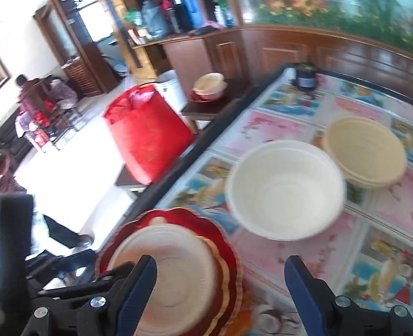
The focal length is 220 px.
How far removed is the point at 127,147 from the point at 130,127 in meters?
0.073

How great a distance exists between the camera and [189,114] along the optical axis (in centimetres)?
103.7

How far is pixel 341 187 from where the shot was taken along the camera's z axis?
8.77 inches

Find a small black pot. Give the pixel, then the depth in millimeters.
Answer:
[305, 74], 438 millimeters

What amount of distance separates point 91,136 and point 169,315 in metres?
2.595

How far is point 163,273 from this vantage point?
0.750ft

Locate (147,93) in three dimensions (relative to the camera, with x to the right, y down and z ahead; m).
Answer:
(-0.197, -0.255, 0.687)

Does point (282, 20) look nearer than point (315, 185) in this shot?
No

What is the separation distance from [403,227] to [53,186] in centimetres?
261.3

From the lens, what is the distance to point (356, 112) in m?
0.380

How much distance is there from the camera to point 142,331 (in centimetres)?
17.4

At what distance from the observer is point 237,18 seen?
113.2 cm

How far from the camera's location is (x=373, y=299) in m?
0.166

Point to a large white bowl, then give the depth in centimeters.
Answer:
[284,192], 30.3 centimeters

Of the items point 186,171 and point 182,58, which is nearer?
point 186,171

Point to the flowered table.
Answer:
(399, 278)

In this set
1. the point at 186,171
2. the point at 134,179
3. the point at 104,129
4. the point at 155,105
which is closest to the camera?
the point at 186,171

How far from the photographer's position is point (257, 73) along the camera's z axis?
4.521 feet

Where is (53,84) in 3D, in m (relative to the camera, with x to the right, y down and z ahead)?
(-2.223, -1.313, 2.429)

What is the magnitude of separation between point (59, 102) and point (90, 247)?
223.6 cm
